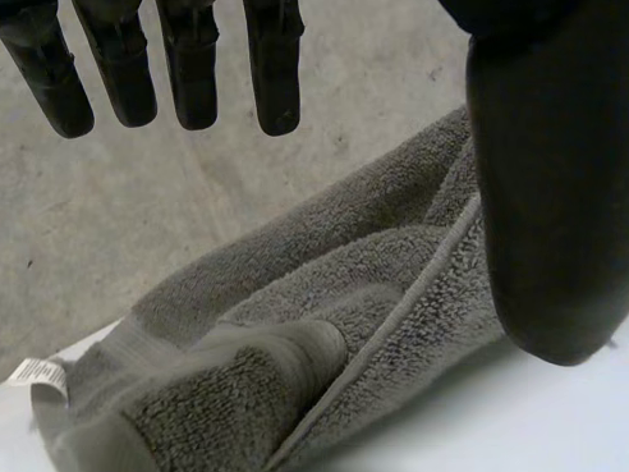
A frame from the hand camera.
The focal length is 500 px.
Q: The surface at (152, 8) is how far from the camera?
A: about 575 millimeters
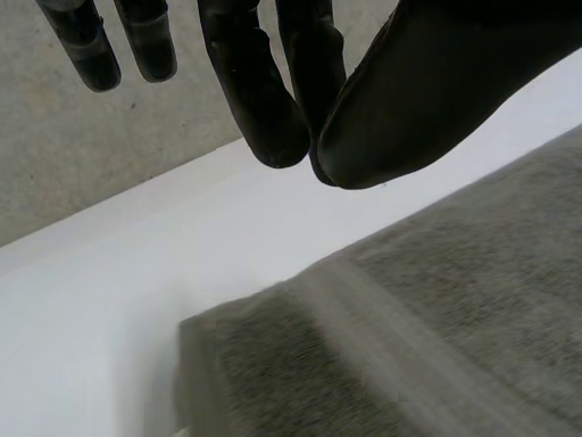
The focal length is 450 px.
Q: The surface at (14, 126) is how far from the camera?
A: about 548 millimeters
